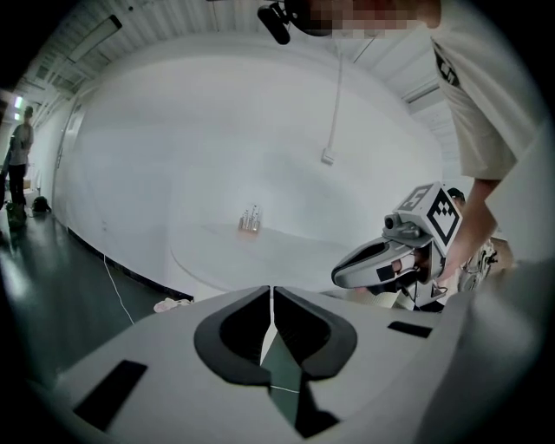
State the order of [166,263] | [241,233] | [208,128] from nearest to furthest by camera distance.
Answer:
[241,233] < [208,128] < [166,263]

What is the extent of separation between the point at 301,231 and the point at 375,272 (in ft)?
2.393

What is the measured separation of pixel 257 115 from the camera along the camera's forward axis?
0.708 meters

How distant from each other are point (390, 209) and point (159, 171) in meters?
1.808

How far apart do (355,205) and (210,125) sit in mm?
1148

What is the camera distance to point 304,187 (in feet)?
2.661

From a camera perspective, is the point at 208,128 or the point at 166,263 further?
the point at 166,263

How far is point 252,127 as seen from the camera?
0.719 metres

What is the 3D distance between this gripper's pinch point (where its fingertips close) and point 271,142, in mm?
842

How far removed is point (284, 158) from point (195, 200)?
0.625m

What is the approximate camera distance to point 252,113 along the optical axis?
2.300 ft

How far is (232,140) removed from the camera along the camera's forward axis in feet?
2.354

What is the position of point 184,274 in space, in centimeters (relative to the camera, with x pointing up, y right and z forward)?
(-38.8, -67.2, 79.9)

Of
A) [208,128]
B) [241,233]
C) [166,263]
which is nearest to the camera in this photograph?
[241,233]

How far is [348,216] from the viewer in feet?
2.864

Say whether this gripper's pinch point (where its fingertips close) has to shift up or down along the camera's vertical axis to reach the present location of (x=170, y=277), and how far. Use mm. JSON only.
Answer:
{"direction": "down", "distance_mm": 372}

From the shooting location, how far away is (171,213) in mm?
738

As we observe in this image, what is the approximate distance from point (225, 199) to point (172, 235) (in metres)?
0.462

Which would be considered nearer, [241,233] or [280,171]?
[241,233]

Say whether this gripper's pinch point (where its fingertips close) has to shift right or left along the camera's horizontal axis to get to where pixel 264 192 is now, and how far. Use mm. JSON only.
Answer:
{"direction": "left", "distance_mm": 80}

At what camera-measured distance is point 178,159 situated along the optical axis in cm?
69.1

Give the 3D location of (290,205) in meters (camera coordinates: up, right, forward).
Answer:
(0.103, 0.090, 0.816)

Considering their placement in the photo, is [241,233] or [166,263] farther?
[166,263]

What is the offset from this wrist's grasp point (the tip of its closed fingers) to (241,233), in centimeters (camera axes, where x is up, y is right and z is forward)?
(-0.6, -17.7, 50.4)

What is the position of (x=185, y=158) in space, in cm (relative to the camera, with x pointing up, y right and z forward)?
(40.9, -59.1, 69.7)

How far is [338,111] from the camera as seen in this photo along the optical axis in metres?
0.755

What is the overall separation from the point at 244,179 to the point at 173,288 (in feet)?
3.274
